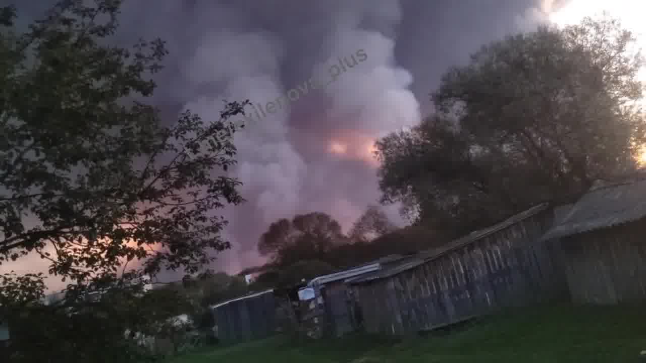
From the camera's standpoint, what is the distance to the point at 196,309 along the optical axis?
1031cm

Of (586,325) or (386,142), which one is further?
(386,142)

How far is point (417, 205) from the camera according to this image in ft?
163

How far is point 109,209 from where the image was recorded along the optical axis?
952 centimetres

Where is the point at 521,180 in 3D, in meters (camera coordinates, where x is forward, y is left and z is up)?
(41.62, -12.97, 0.08)

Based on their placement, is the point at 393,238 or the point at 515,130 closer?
the point at 515,130

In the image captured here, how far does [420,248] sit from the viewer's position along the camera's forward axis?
55.9m

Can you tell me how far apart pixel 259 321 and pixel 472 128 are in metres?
21.7

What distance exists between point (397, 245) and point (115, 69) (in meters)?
53.6

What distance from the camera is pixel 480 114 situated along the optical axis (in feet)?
132

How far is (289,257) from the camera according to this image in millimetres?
76188

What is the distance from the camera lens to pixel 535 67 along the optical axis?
123 ft

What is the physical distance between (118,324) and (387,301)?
1987cm

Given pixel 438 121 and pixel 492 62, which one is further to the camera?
pixel 438 121

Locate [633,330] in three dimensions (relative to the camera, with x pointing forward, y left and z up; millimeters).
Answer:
(15742, -7670, -3695)

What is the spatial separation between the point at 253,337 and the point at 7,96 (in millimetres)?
42077

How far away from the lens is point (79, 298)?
9500 millimetres

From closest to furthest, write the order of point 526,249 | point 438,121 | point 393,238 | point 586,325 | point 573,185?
point 586,325 → point 526,249 → point 573,185 → point 438,121 → point 393,238

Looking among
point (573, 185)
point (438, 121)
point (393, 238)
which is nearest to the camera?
point (573, 185)

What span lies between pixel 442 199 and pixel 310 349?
68.9 ft

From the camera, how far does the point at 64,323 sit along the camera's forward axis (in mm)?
9109

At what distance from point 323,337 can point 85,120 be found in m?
28.3

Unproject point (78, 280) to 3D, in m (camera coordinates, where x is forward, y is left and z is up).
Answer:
(9.70, 3.71, -1.51)
